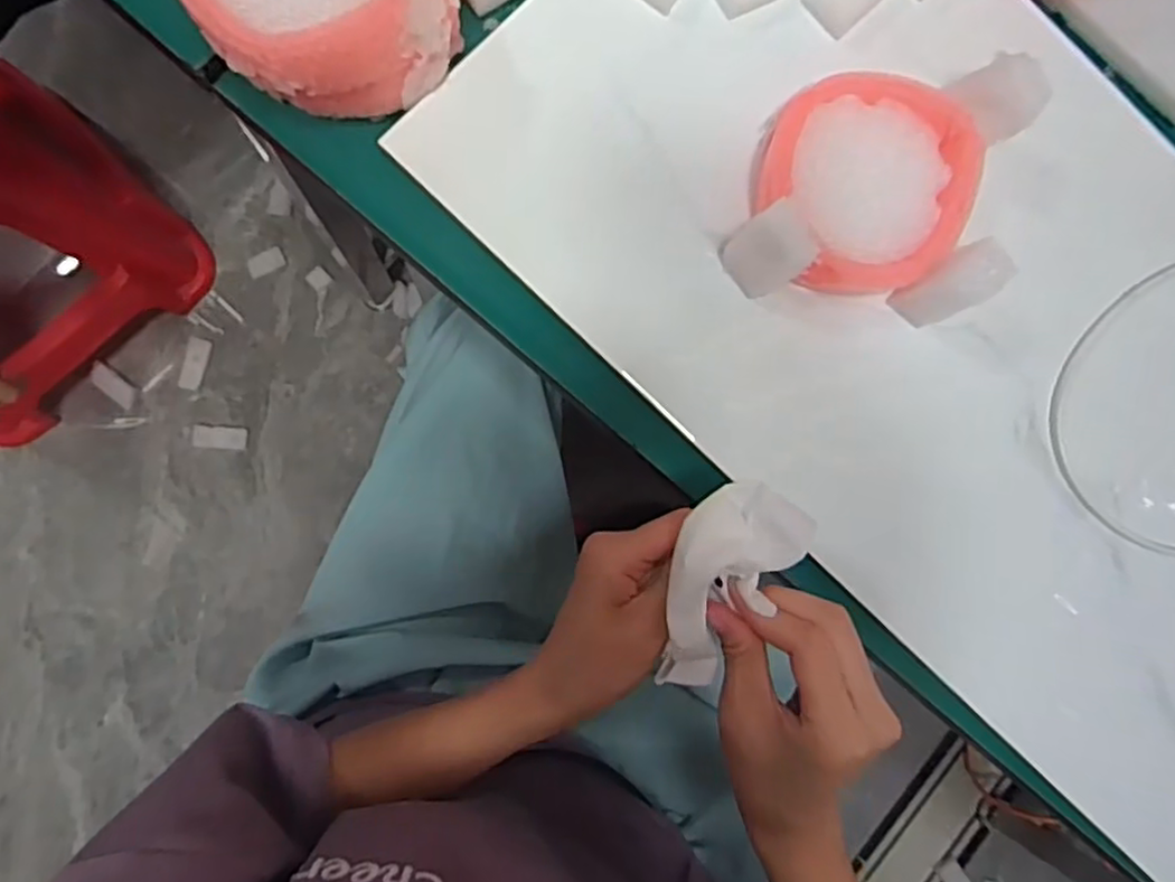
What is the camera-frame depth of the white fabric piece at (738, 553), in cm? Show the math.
Edge pixels: (762, 483), (656, 684)
Actual span parallel to the image plane: about 8.9 cm
Span in pixels = sqrt((762 - 656)^2 + (684 - 483)^2) = 227 px
Focal length: about 740 px
Depth = focal length * actual span / span in pixels = 740 * 8.9 / 227 = 29.0 cm
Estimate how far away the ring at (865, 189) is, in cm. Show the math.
Edge pixels: (720, 261), (1014, 263)
Actual span parallel to the image plane: about 13.9 cm
Span in pixels = sqrt((1014 - 720)^2 + (263 - 261)^2) = 294 px
Depth = focal length * actual span / span in pixels = 740 * 13.9 / 294 = 35.0 cm
